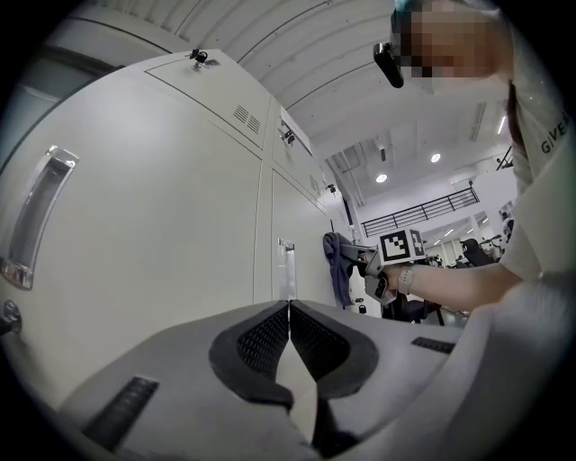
Camera-to-cloth at column 337, row 266 range?
1) 60 cm
2) 34 cm
-> 2
Depth of the spot at column 253, row 273 from the viewer?
1) 9 cm
2) 16 cm
3) 44 cm
4) 26 cm
-> 2
is the spot at column 346, row 108 behind the spot at column 212, row 133 depth-wise
1) Yes
2) No
-> 1
So how far is the spot at column 300, row 224 from the cloth at column 337, row 266?
1) 16 cm
2) 43 cm
3) 26 cm
4) 70 cm
-> 1
What is the depth value of the spot at column 303, row 108?
1) 82 cm
2) 126 cm
-> 2
What's the depth to the spot at column 338, row 210?
1) 65 cm
2) 43 cm
-> 1
Where along the depth axis is the spot at column 271, row 184, counting from the camera?
1) 13 cm
2) 24 cm
-> 2
At what distance from the camera does the spot at column 300, row 224 appear?
1) 29 cm
2) 46 cm
-> 1
